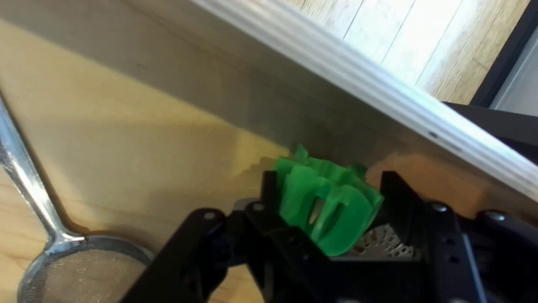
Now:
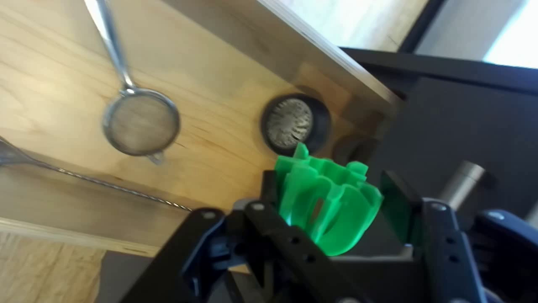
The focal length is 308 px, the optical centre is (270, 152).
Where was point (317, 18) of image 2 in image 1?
[382, 47]
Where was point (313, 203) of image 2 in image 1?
moved
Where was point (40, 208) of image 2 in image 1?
out of view
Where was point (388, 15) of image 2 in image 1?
[475, 35]
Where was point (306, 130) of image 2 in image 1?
hidden
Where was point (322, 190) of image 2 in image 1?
moved
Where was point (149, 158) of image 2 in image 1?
out of view
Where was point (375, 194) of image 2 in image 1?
on the gripper
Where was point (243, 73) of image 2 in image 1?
hidden
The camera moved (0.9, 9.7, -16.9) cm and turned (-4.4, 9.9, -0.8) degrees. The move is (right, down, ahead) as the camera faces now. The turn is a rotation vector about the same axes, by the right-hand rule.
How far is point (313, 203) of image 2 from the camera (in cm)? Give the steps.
In image 1: it moved, so can't triangulate
Estimated depth ~ 16.4 cm
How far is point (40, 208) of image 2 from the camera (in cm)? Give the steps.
In image 1: out of view, so can't triangulate
Estimated depth ~ 26.6 cm
